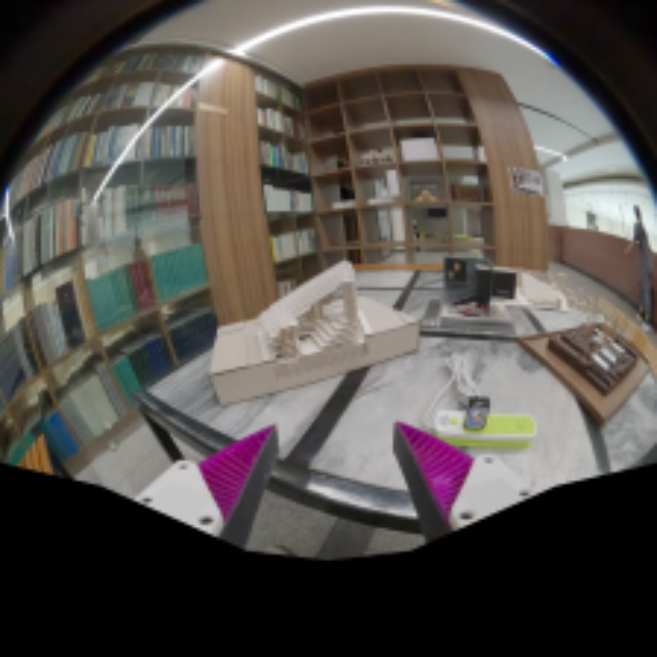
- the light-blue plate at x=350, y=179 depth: No light-blue plate in view
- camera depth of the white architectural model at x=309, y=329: 0.68 m
